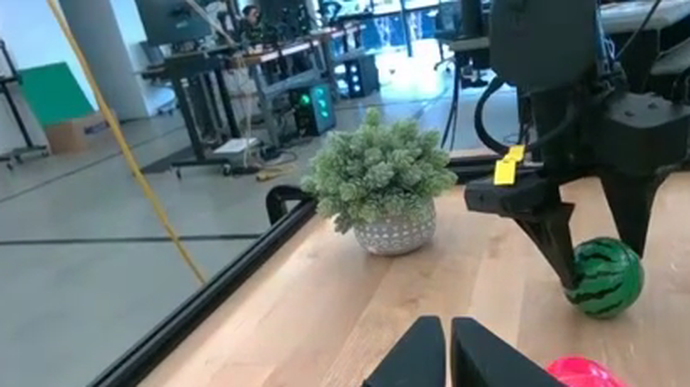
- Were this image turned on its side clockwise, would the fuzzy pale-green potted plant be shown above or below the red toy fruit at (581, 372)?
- Above.
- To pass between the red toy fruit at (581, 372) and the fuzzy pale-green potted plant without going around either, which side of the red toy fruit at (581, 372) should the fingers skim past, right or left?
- Left.
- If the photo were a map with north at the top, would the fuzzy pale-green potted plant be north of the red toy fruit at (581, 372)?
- Yes.
